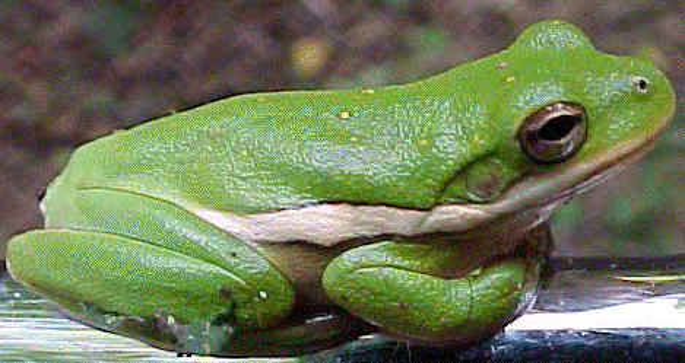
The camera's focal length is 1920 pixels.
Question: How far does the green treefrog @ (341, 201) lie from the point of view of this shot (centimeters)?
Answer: It's roughly 14.7 centimeters from the lens.

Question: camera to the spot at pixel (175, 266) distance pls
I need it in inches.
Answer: The spot at pixel (175, 266) sits about 6.0 inches away.

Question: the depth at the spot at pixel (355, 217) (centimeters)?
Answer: Somewhere near 14.7 centimeters.

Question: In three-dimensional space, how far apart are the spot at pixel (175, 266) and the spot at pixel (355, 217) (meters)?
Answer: 0.015 meters or so.

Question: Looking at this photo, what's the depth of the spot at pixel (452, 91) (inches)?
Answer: 5.8 inches or so.

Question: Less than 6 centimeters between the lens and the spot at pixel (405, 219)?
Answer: No

